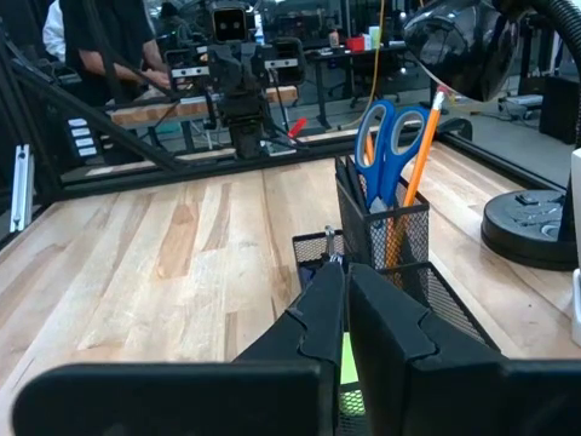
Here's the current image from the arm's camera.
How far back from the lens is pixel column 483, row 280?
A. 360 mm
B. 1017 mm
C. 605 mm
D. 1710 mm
A. 360 mm
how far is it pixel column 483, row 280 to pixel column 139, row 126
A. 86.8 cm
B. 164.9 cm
B. 164.9 cm
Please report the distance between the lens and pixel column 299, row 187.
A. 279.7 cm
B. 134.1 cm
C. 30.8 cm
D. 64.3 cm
D. 64.3 cm
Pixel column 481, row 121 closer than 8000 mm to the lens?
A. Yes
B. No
A. Yes
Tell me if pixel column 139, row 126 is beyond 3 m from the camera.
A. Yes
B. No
B. No
